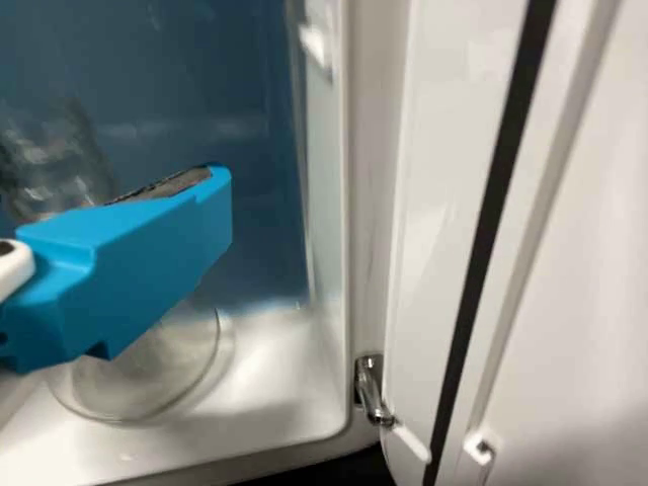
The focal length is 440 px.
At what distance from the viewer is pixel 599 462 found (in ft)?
0.356

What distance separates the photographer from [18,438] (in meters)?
0.211

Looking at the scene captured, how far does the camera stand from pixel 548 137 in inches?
3.30

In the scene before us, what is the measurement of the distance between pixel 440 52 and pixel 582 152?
0.038 meters

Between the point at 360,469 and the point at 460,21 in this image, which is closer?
the point at 460,21

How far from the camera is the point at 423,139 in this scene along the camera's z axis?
113 mm

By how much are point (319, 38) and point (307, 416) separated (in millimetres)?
168

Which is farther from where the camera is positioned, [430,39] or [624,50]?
[430,39]

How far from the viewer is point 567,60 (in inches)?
3.05

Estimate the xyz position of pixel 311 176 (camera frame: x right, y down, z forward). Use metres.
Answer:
(-0.004, -0.029, 0.192)

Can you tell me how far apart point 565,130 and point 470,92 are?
0.073ft

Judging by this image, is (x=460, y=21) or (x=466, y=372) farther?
(x=466, y=372)

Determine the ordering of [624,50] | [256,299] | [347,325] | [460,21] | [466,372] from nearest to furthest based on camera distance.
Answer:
1. [624,50]
2. [460,21]
3. [466,372]
4. [347,325]
5. [256,299]

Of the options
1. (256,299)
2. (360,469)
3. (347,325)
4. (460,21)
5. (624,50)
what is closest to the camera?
(624,50)

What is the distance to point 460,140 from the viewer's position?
0.338ft

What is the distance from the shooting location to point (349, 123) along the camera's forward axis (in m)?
0.127

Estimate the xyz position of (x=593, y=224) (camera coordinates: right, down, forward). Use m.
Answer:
(0.054, -0.004, 0.088)

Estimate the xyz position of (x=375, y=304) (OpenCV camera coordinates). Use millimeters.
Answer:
(21, 23, 165)

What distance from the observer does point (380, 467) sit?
0.736 ft

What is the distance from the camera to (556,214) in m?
0.094

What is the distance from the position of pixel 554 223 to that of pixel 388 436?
13.1 cm

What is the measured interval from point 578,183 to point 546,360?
47 mm

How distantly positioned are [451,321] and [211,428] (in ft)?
0.462
